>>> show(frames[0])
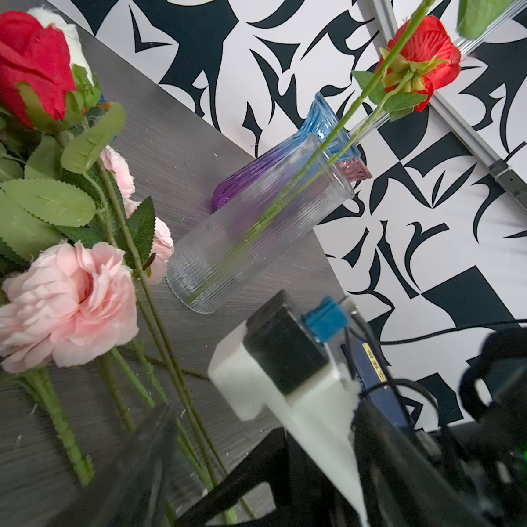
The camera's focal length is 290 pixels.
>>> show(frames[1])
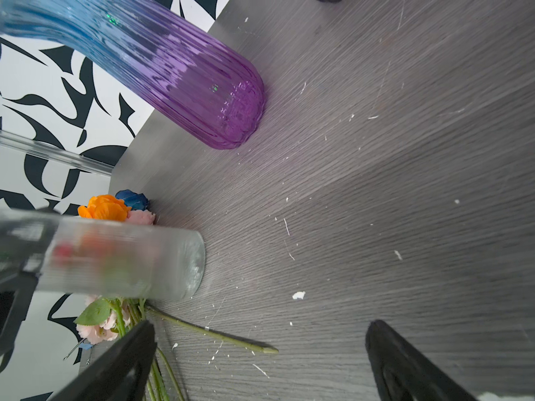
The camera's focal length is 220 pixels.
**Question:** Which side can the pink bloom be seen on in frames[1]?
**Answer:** left

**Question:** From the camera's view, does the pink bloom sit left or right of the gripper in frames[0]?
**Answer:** left

